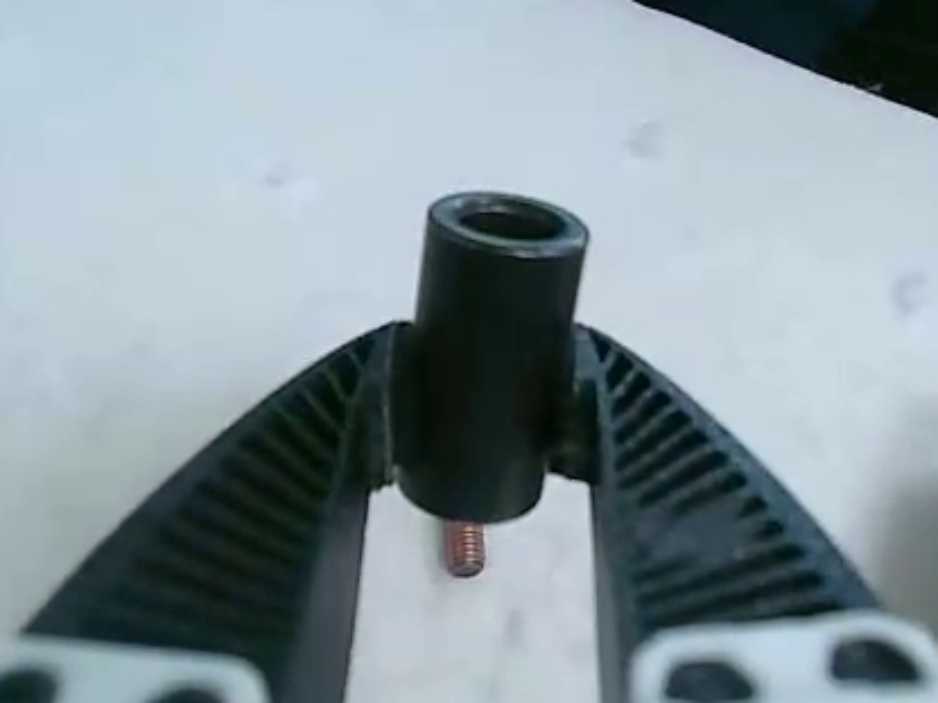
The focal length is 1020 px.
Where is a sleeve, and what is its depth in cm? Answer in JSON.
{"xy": [500, 349], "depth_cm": 11.8}
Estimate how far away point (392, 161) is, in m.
0.40
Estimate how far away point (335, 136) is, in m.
0.40
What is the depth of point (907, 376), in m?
0.35
